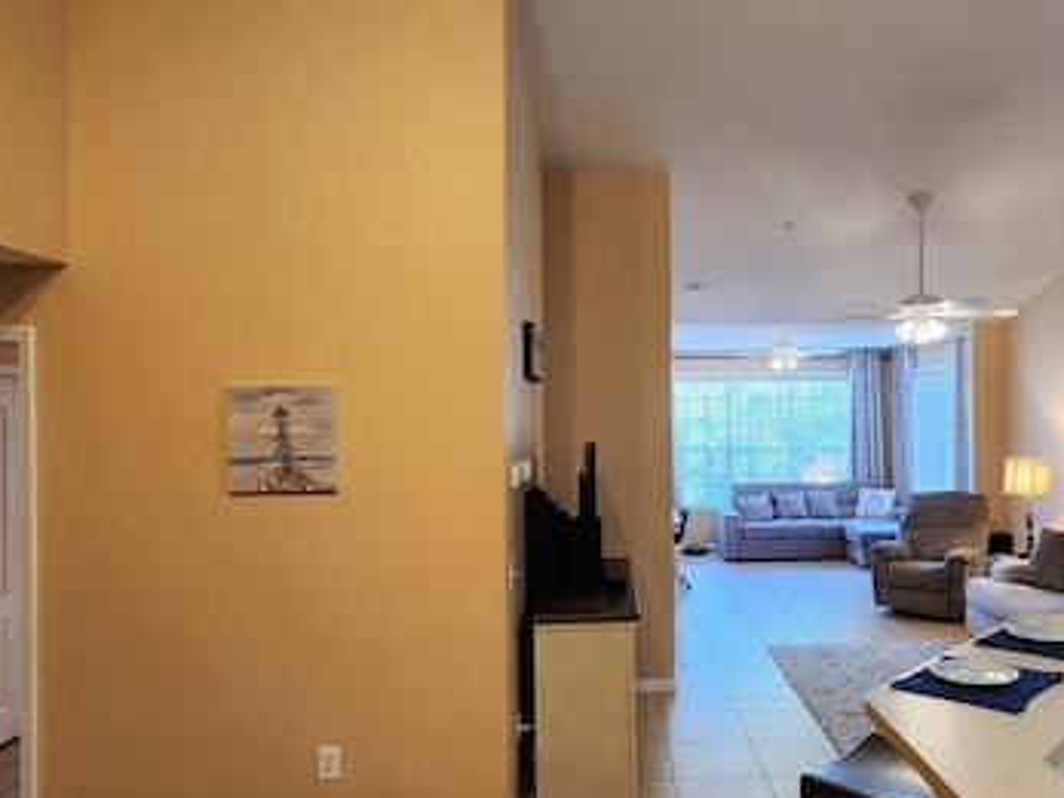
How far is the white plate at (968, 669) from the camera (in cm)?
200.2
